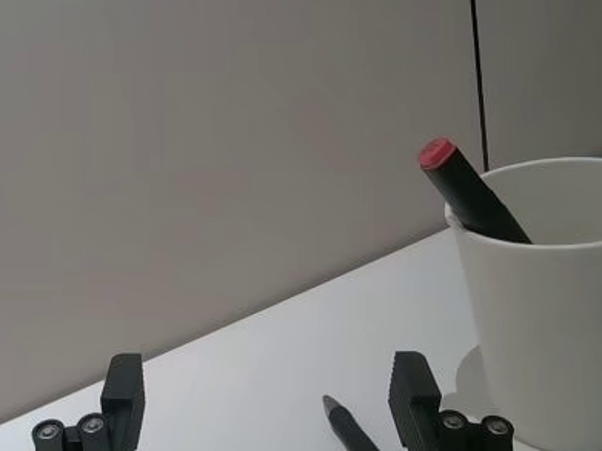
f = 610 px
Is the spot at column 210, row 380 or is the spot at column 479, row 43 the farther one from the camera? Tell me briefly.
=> The spot at column 479, row 43 is further.
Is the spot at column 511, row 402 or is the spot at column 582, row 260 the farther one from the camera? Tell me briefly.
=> The spot at column 511, row 402 is further.
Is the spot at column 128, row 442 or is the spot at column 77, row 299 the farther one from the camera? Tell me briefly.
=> The spot at column 77, row 299 is further.
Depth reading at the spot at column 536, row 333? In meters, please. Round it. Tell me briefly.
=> Its depth is about 0.25 m.
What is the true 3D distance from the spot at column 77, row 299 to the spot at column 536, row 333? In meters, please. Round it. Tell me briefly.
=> ~0.27 m
